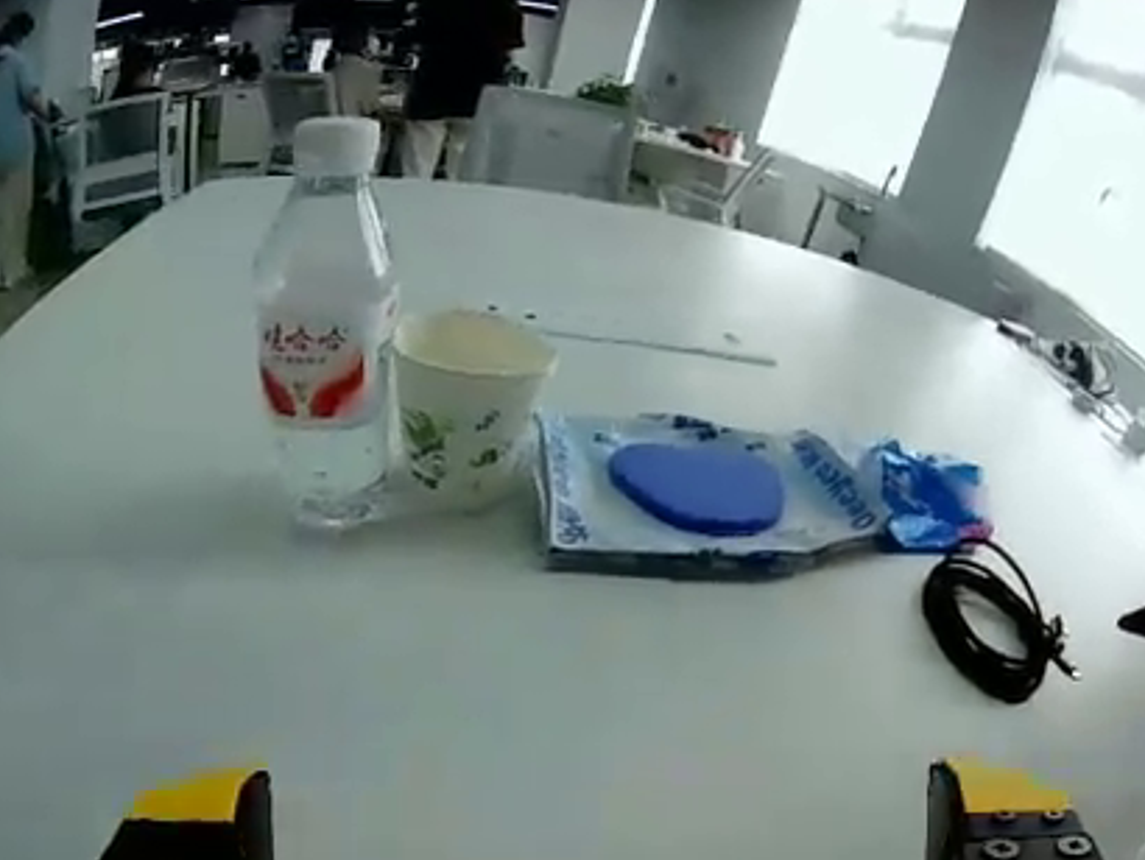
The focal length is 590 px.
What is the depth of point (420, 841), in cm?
16.7
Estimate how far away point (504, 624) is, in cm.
24.4
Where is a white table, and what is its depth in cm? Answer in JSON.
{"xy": [529, 746], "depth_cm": 20.5}
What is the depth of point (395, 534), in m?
0.27
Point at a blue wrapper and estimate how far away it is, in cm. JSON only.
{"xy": [925, 495], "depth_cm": 38.9}
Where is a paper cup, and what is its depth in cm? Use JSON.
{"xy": [467, 406], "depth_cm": 24.0}
